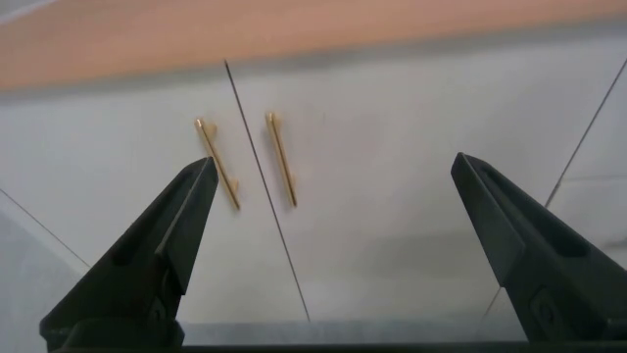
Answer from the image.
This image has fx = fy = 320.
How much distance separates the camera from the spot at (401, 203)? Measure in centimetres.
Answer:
about 46.6 cm
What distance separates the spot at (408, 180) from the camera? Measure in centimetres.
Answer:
about 43.2 cm
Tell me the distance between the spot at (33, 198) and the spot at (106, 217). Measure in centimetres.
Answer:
about 10.8 cm
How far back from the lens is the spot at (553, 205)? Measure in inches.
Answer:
about 18.0 in
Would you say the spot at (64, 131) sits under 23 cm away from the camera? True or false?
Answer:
false
